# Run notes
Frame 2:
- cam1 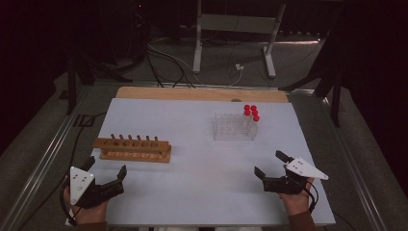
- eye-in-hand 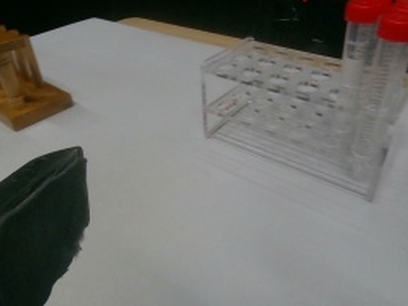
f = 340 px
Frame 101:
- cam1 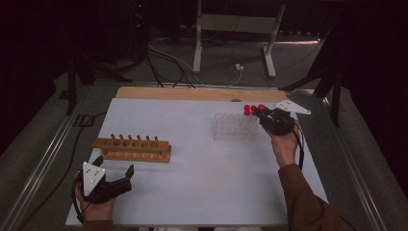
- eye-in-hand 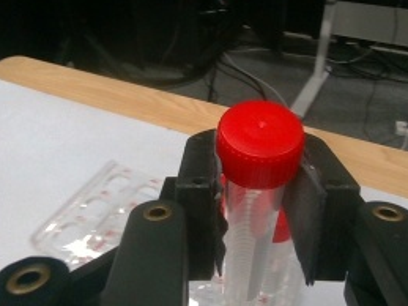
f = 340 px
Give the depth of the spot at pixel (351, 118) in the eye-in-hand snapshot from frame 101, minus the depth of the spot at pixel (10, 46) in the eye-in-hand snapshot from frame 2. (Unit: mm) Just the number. 1118
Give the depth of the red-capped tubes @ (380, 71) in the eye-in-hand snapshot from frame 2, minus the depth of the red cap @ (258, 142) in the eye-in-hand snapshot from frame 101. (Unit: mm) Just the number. 141
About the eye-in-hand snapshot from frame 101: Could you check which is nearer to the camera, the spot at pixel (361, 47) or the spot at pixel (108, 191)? spot at pixel (108, 191)
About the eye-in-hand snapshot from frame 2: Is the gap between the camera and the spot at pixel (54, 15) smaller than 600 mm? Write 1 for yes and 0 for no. 0
